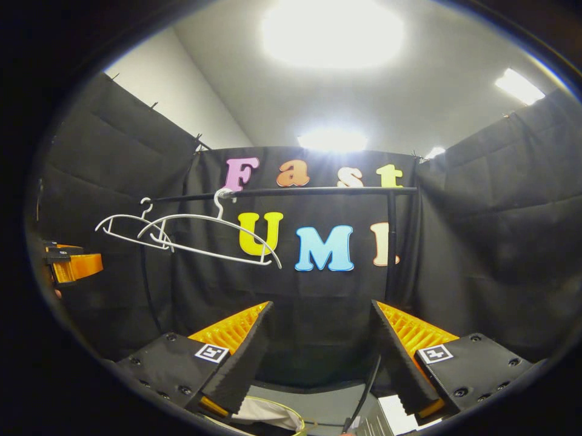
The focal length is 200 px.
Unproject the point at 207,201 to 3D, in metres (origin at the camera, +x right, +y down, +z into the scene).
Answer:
(-0.598, -0.133, 1.287)

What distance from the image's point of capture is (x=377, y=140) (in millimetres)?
2482

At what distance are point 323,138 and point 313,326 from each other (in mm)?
2604

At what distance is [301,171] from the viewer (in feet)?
4.317

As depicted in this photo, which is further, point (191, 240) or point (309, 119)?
point (309, 119)

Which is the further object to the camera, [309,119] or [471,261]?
[309,119]

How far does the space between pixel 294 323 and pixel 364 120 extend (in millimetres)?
2627

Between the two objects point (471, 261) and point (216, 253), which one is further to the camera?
point (216, 253)

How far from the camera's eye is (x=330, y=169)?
130.2 cm

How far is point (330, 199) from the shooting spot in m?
1.218

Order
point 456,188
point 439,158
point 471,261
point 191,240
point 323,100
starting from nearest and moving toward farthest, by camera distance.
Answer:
point 471,261 → point 456,188 → point 439,158 → point 191,240 → point 323,100

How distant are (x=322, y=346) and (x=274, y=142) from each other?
298.6cm

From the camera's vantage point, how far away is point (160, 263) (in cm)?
102.4

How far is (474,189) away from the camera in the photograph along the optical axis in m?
0.590

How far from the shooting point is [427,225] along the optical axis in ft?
3.153

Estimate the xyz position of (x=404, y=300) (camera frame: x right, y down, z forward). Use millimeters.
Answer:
(659, 570, 923)

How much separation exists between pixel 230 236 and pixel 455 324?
1369mm

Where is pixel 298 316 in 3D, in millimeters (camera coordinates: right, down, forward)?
(22, 648, 1005)

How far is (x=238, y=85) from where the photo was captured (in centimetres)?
171.3

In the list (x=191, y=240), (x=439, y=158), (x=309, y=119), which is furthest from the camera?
(x=309, y=119)

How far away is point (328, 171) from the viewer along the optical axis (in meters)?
1.296

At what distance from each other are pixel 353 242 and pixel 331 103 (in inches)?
76.91

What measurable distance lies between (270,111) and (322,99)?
691 mm
